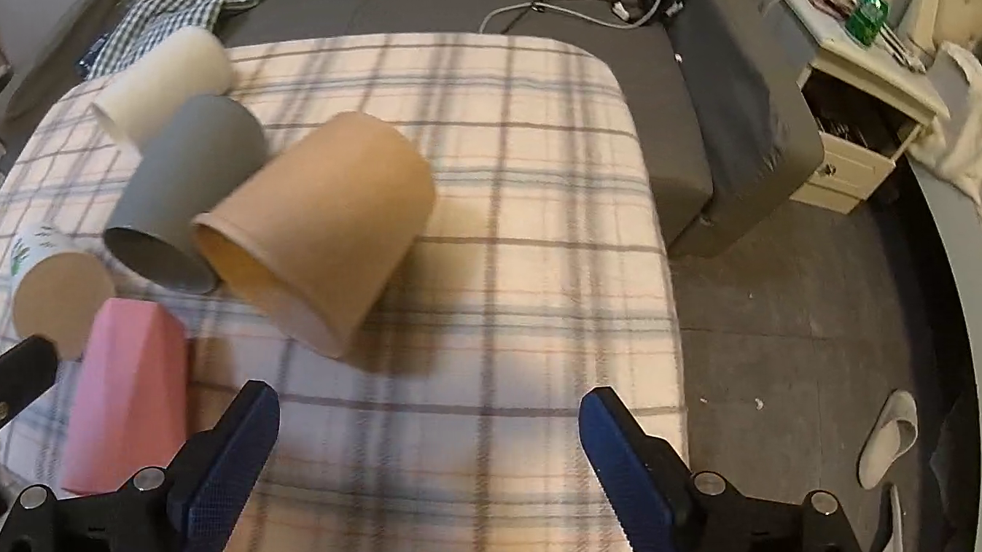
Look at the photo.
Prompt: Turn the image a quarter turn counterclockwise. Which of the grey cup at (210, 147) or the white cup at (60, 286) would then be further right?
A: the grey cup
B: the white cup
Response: B

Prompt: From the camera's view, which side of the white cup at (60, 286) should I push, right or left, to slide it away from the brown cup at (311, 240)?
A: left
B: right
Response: B

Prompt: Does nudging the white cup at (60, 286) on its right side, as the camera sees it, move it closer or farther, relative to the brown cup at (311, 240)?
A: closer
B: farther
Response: B

